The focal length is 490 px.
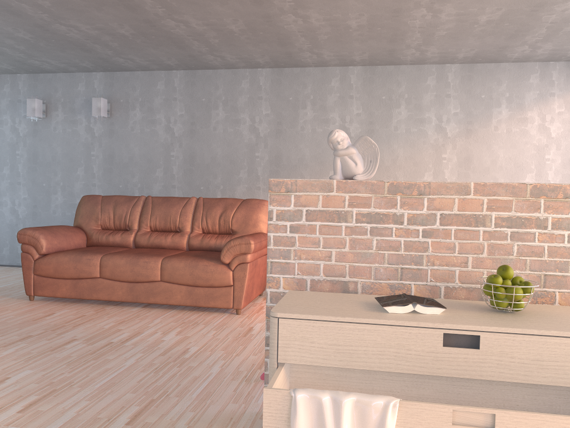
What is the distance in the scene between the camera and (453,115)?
538 cm

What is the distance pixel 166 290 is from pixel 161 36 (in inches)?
93.5

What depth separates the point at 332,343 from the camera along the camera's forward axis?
60.9 inches

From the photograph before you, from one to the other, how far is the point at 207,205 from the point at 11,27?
94.4 inches

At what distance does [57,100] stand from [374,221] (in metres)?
5.53

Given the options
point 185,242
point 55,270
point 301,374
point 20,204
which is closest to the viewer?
point 301,374

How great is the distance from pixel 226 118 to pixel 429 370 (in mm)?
4753

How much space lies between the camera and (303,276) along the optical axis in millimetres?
2020

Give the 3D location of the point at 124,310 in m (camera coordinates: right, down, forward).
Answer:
(-1.34, 0.81, 4.14)

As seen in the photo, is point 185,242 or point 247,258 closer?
point 247,258

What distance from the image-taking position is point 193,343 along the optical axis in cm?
328

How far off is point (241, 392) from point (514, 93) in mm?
4430

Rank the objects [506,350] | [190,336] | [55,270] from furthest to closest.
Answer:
[55,270] > [190,336] > [506,350]

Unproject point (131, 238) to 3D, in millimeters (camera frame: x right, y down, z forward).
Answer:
(-1511, 239, 4863)

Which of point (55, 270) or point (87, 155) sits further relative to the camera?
point (87, 155)

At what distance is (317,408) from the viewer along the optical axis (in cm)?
134

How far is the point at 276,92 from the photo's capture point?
5717 millimetres

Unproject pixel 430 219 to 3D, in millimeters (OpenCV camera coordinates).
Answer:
(566, 21, 1926)

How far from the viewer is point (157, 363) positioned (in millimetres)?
2865

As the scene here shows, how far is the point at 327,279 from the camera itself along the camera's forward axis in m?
2.00

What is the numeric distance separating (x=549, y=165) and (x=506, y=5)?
2.15 meters

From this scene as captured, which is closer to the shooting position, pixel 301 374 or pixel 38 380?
pixel 301 374

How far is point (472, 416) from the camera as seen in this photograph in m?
1.29
